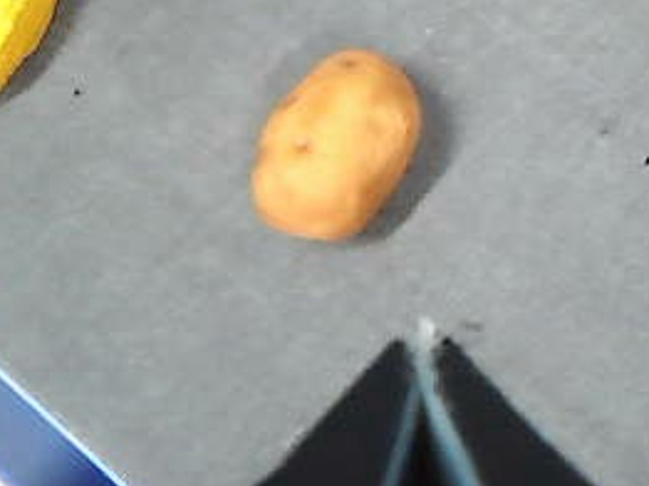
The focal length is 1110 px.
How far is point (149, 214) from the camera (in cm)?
51.3
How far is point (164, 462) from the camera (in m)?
0.47
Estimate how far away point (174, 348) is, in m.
0.49
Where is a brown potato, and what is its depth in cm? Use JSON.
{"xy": [338, 142], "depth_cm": 46.4}
